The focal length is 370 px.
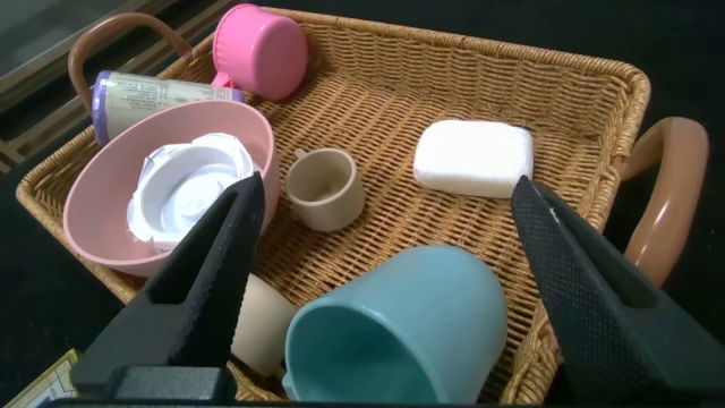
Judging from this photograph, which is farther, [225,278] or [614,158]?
[614,158]

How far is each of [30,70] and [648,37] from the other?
8.231 ft

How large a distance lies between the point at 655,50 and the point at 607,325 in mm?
382

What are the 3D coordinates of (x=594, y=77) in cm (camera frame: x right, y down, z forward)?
(16.5, -9.2, 25.7)

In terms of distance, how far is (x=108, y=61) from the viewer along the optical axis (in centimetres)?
200.2

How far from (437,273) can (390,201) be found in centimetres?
12.8

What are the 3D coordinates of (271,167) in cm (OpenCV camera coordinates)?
(-5.9, -2.7, 24.3)

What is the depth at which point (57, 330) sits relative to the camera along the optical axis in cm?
30.1

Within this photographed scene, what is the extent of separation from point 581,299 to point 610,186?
0.447 feet

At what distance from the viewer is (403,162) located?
0.32m

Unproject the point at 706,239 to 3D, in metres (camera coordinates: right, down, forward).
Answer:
(0.225, 0.021, 0.237)

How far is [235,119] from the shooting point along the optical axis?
0.29 meters

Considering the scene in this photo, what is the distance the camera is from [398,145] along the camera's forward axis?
1.077 feet

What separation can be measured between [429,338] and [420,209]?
16.0cm

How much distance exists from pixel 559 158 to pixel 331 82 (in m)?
0.23

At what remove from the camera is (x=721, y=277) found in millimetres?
223

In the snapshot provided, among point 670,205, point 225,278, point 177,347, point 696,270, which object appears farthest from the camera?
point 696,270

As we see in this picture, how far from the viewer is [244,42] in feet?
1.08

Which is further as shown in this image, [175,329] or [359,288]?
[359,288]

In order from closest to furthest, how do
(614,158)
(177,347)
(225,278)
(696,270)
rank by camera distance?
(177,347), (225,278), (614,158), (696,270)

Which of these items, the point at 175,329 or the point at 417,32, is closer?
the point at 175,329

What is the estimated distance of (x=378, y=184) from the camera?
309mm

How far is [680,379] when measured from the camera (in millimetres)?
65
